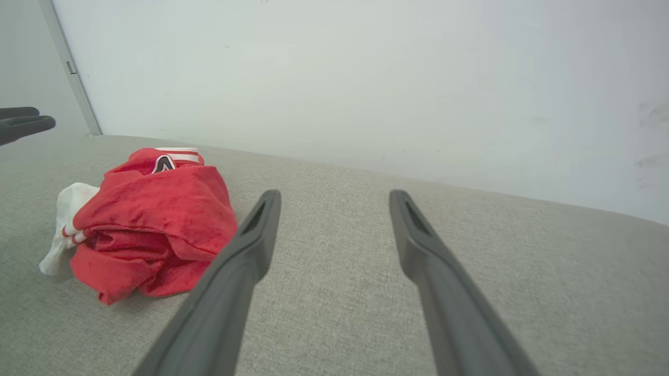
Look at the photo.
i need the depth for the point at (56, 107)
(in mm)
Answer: The camera is 737 millimetres from the point at (56, 107).
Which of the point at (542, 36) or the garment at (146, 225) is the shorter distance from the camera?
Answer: The garment at (146, 225), it seems.
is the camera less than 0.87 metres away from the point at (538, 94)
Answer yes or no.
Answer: yes
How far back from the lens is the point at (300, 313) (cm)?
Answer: Roughly 20.8 centimetres.
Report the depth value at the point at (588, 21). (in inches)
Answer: Maybe 16.0 inches.
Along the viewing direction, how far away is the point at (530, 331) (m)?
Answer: It's about 0.202 metres away.
